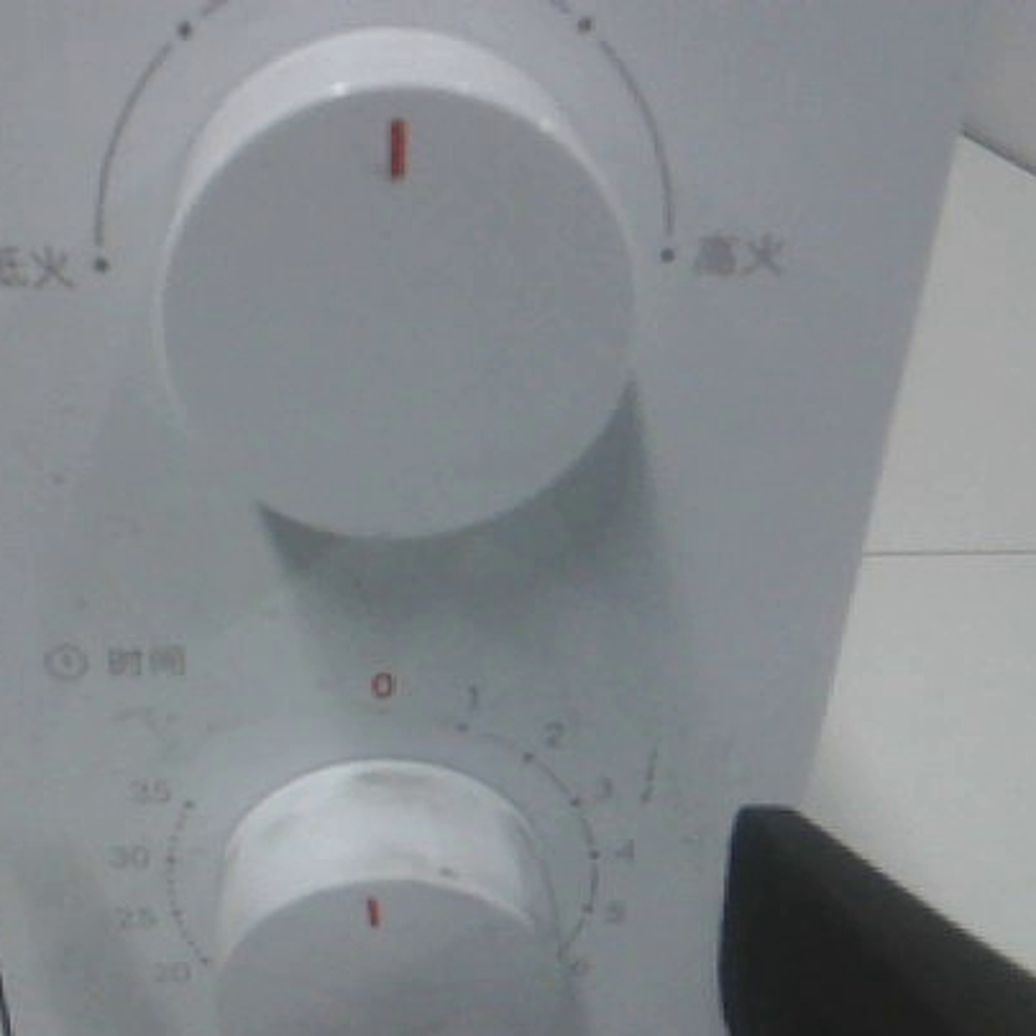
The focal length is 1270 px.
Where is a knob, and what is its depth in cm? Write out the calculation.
Position in the image: (392, 292)
Opposite edges: (159, 282), (630, 282)
Apparent span = 630 - 159 = 471 px
Actual span ≈ 3.4 cm
Depth = focal length · actual span / apparent span = 1270 · 3.4 / 471 = 9.2 cm
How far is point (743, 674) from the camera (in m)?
0.131
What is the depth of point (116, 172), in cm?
10.5
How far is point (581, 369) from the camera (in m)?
0.097
